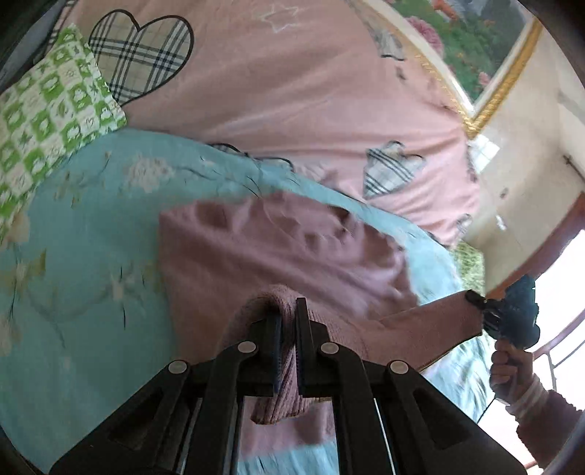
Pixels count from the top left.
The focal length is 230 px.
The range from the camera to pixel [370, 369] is 7.0 cm.
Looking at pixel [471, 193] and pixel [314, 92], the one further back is pixel [471, 193].
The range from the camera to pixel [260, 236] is 31.3 cm.
